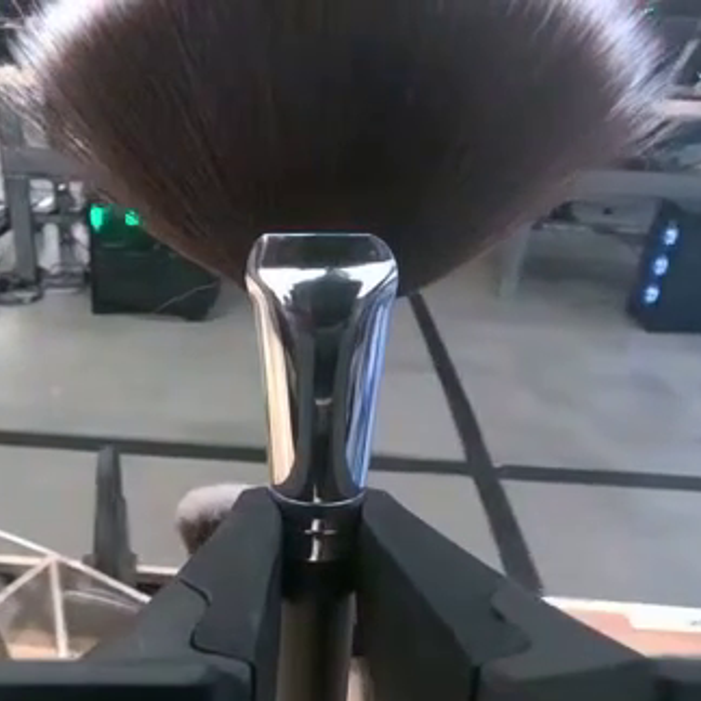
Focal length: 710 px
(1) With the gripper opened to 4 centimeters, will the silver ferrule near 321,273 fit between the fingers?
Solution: yes
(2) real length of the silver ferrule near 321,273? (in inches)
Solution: close to 1.4 inches
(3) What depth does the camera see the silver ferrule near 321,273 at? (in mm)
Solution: 86 millimeters from the camera.
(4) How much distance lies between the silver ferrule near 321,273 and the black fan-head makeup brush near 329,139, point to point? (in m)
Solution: I'd say 0.018 meters.
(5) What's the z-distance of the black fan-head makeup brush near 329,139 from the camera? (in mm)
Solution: Looks like 89 millimeters.
